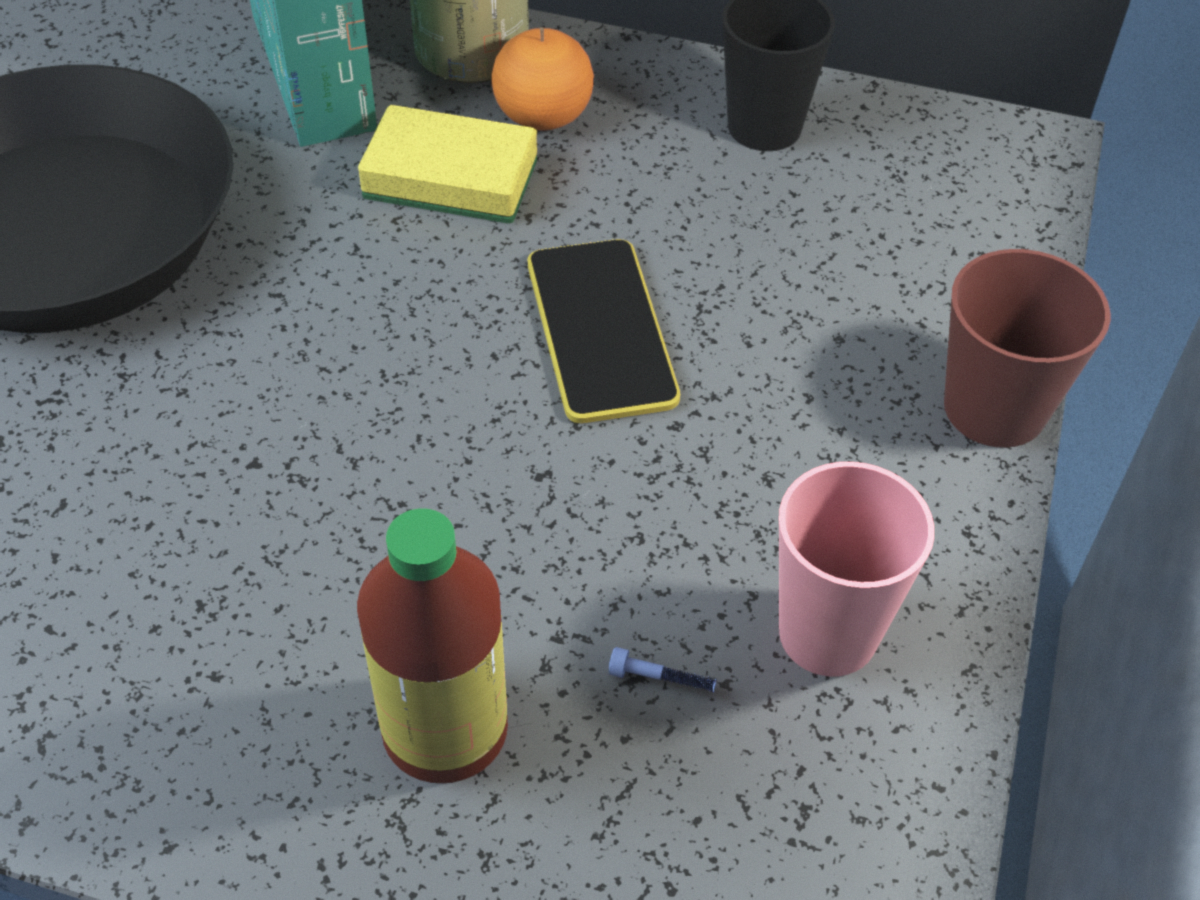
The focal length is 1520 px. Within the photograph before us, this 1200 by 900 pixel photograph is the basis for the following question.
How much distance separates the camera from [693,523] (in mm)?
885

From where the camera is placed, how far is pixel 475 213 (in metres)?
1.039

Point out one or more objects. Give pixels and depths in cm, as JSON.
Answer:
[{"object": "bottle", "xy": [434, 651], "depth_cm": 68.4}, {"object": "sponge", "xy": [449, 164], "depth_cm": 103.3}]

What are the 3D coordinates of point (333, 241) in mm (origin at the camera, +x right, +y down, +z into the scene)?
(-180, -141, 1026)

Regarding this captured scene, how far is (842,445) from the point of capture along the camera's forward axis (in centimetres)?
92.4

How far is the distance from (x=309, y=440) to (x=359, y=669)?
0.165 metres

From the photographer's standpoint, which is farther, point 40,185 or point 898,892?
point 40,185

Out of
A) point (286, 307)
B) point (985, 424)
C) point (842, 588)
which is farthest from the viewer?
point (286, 307)

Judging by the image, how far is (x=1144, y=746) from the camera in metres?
1.067

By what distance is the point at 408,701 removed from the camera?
2.350 feet

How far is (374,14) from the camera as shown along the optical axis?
1.185m

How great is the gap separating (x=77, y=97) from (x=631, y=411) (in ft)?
1.547

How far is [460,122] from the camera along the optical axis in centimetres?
106.1

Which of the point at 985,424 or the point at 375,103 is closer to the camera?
the point at 985,424

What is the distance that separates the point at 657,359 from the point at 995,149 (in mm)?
329

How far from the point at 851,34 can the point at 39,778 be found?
93.9cm

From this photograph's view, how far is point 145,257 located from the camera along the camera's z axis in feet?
3.307

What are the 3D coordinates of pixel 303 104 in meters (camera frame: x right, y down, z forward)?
(-0.206, -0.240, 1.058)
